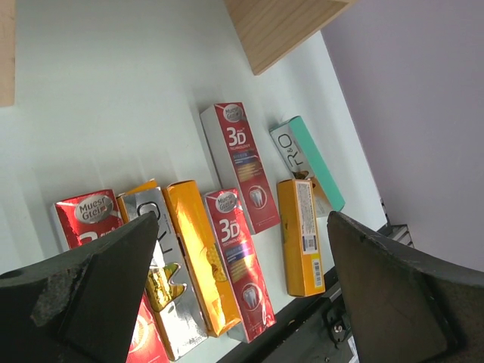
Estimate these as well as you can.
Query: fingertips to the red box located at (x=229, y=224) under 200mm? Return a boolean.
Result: false
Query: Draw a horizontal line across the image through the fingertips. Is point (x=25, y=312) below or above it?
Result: below
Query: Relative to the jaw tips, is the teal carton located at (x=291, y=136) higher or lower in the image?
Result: higher
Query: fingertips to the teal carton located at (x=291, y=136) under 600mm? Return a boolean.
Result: true
